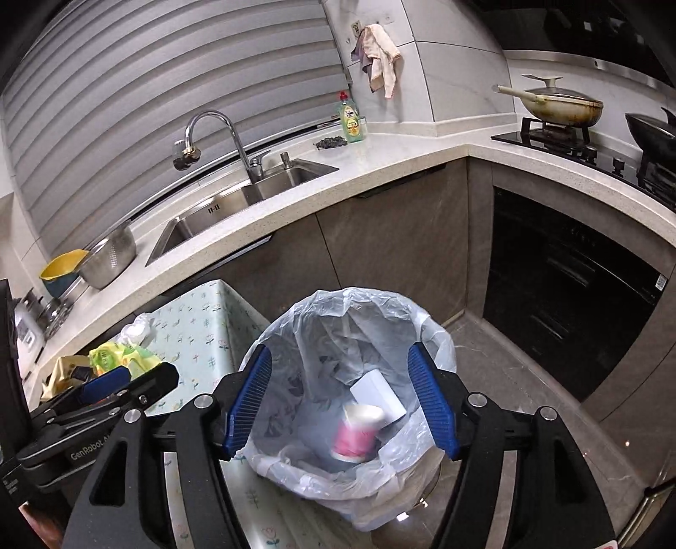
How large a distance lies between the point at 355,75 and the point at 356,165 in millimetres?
664

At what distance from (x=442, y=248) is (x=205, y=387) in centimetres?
78.3

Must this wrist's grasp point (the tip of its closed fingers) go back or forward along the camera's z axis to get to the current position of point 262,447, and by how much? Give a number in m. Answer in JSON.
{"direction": "forward", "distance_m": 0.091}

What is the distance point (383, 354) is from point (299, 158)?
0.832 metres

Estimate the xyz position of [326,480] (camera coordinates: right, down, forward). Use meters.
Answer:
(-0.011, 0.165, 0.174)

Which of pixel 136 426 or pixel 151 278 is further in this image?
pixel 151 278

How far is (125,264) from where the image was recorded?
0.604 m

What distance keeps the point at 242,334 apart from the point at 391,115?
95.2cm

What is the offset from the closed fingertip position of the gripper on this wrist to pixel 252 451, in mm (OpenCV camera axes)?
(-86, 127, 79)

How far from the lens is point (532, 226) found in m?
0.581

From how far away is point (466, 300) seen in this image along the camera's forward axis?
3.467 ft

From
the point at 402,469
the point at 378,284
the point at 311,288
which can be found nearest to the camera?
the point at 402,469

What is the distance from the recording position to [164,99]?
664mm

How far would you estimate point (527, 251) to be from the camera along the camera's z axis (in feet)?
2.101

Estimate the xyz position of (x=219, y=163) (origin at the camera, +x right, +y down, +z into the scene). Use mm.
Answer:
(-501, -503, 928)

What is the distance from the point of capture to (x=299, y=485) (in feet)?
0.569

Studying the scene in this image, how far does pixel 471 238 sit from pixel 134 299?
3.397 feet

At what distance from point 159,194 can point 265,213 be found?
718 millimetres

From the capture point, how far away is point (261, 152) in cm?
95.9

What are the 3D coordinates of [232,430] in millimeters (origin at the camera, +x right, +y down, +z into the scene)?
(-34, 47, 69)

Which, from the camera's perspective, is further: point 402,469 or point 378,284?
point 378,284

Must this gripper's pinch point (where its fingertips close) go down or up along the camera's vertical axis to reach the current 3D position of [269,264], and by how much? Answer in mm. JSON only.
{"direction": "up", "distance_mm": 82}

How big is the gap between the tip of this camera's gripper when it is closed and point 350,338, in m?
0.268

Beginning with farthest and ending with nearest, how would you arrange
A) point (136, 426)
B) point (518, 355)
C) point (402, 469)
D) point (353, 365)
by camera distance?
point (518, 355) → point (353, 365) → point (402, 469) → point (136, 426)

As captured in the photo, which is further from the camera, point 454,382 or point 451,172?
point 451,172

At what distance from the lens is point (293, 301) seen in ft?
2.198

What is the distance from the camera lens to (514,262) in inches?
28.09
